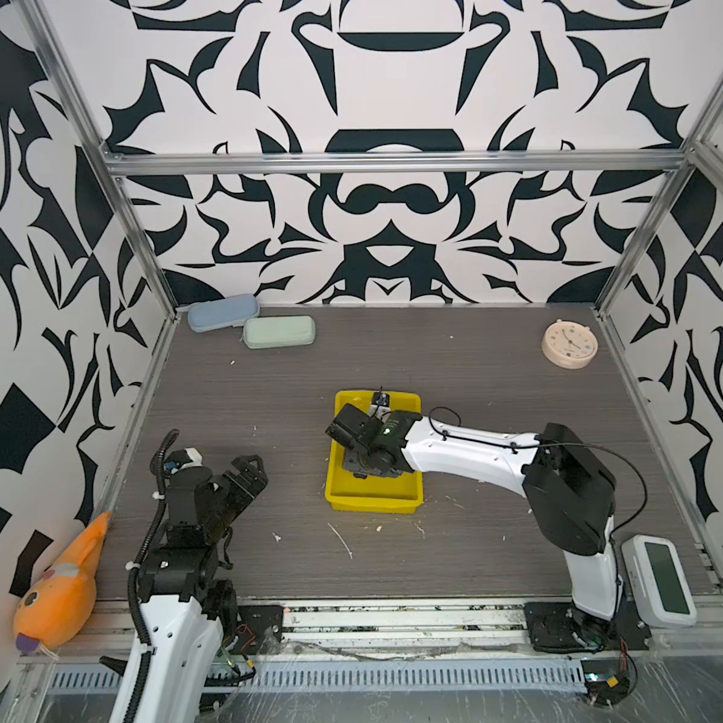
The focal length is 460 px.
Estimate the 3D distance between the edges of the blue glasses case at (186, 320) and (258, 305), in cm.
18.4
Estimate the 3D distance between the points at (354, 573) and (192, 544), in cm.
32.5
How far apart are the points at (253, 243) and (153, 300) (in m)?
0.331
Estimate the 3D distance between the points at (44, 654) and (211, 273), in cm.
83.5
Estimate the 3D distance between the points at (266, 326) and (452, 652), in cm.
79.1
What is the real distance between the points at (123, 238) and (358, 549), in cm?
86.8
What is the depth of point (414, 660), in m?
0.725
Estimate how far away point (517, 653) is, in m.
0.731
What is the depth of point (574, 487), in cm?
52.9
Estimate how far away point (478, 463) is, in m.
0.556
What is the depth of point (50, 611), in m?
0.696
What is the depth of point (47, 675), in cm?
71.6
